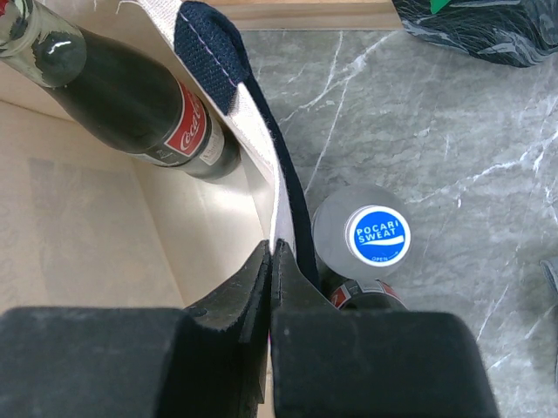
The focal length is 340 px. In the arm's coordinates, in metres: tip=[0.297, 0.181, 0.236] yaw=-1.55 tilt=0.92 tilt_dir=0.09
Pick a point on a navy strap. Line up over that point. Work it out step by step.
Navy strap: pixel (210, 48)
Going straight down, the gripper lands at: (302, 232)
Error right in the picture ≈ -0.020 m
Error up in the picture ≈ 0.078 m
Picture right, in the arm's axes = (cos(yaw), sin(yaw)) = (cos(-1.55), sin(-1.55)) = (0.021, -1.000)
Picture up, in the arm's axes = (-sin(yaw), cos(yaw)) = (1.000, 0.021)
Move = error right × picture right + error up × picture up = -0.020 × (0.021, -1.000) + 0.078 × (1.000, 0.021) = (0.078, 0.022) m
Target = tip + move = (0.297, 0.181) + (0.078, 0.022) = (0.375, 0.203) m
Length of the move = √(0.078² + 0.022²) = 0.081 m
Already lined up (within 0.02 m)? 0.081 ≥ 0.02, so no
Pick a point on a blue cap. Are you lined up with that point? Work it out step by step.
Blue cap: pixel (377, 230)
Going straight down, the gripper lands at: (302, 232)
Error right in the picture ≈ 0.048 m
Error up in the picture ≈ 0.008 m
Picture right, in the arm's axes = (cos(yaw), sin(yaw)) = (cos(-1.55), sin(-1.55)) = (0.021, -1.000)
Picture up, in the arm's axes = (-sin(yaw), cos(yaw)) = (1.000, 0.021)
Move = error right × picture right + error up × picture up = 0.048 × (0.021, -1.000) + 0.008 × (1.000, 0.021) = (0.009, -0.048) m
Target = tip + move = (0.297, 0.181) + (0.009, -0.048) = (0.306, 0.133) m
Length of the move = √(0.009² + (-0.048)²) = 0.049 m
Lined up (within 0.02 m)? 0.049 ≥ 0.02, so no
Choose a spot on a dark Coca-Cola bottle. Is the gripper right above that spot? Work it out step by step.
Dark Coca-Cola bottle: pixel (126, 99)
Going straight down, the gripper lands at: (302, 232)
Error right in the picture ≈ -0.076 m
Error up in the picture ≈ 0.074 m
Picture right, in the arm's axes = (cos(yaw), sin(yaw)) = (cos(-1.55), sin(-1.55)) = (0.021, -1.000)
Picture up, in the arm's axes = (-sin(yaw), cos(yaw)) = (1.000, 0.021)
Move = error right × picture right + error up × picture up = -0.076 × (0.021, -1.000) + 0.074 × (1.000, 0.021) = (0.072, 0.078) m
Target = tip + move = (0.297, 0.181) + (0.072, 0.078) = (0.369, 0.259) m
Length of the move = √(0.072² + 0.078²) = 0.106 m
Lined up (within 0.02 m)? 0.106 ≥ 0.02, so no
